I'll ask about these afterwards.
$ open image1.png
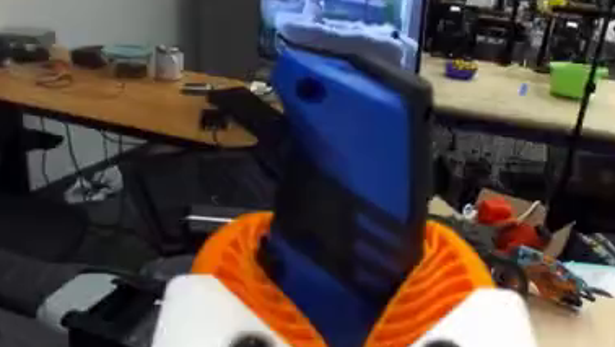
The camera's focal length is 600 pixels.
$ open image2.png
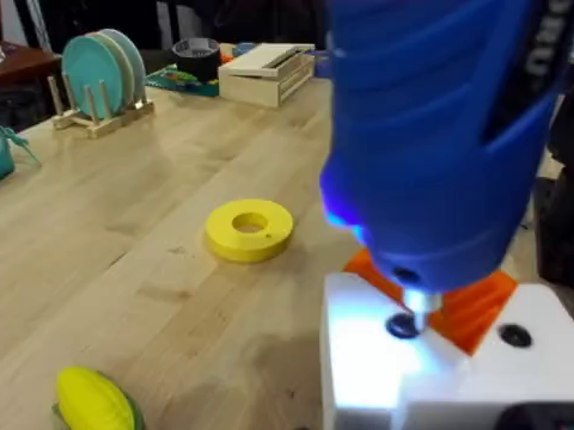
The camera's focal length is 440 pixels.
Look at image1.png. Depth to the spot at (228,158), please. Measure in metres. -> Approx. 1.14 meters.
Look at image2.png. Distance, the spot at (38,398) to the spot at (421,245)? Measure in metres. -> Approx. 0.31 meters.
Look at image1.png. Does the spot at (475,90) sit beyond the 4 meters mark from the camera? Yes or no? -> No.
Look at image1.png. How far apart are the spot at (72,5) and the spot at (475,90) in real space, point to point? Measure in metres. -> Approx. 1.69 meters.
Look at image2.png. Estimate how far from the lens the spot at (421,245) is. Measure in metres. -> Approx. 0.11 meters.
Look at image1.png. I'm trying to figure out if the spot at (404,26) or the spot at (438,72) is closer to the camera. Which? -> The spot at (404,26).
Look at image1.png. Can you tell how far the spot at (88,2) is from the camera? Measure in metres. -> Approx. 2.63 meters.
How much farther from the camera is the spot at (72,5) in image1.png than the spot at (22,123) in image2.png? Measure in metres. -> 0.39 meters.
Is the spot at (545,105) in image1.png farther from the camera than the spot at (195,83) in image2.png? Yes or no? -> Yes.
